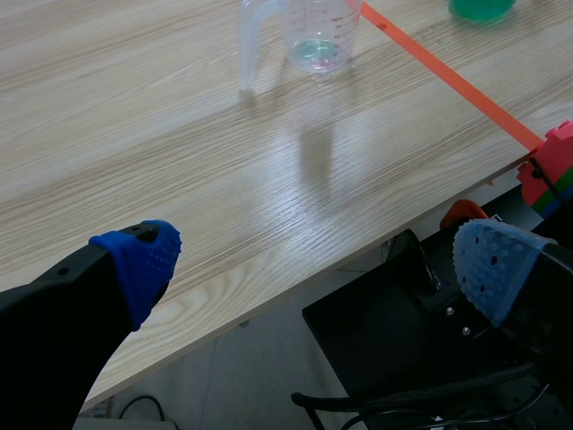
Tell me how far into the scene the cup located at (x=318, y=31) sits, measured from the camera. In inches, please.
about 13.3 inches

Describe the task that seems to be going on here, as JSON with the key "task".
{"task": "a robot gripper is working at a table, possibly about to handle a container, though the exact task isn't clear"}

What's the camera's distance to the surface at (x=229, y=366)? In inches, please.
about 36.2 inches

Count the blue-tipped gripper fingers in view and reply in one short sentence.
There are two blue-tipped gripper fingers in view.

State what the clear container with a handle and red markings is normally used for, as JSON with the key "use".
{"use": "measuring and pouring liquids or other ingredients"}

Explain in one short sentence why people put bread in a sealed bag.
A sealed bag keeps bread from drying out and going stale quickly.

